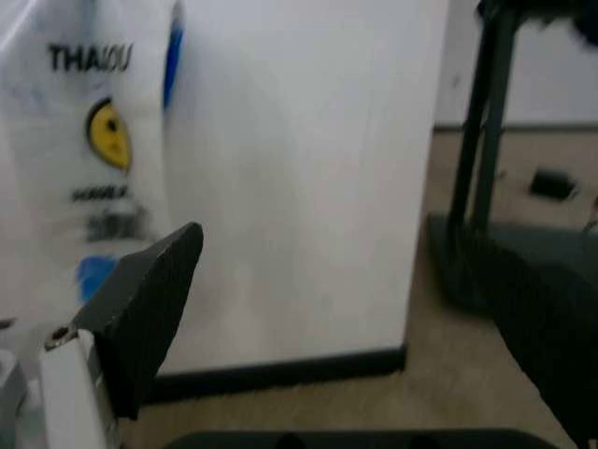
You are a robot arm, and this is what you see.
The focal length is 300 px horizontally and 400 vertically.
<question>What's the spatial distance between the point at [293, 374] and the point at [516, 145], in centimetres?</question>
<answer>243.0 cm</answer>
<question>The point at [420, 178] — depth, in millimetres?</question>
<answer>556 mm</answer>
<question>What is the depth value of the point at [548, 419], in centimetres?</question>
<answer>60.1 cm</answer>
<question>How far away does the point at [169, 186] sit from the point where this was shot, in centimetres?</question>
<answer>49.9 cm</answer>
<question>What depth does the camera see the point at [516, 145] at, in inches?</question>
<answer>89.3 in</answer>
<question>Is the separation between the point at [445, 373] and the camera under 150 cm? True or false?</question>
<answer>true</answer>
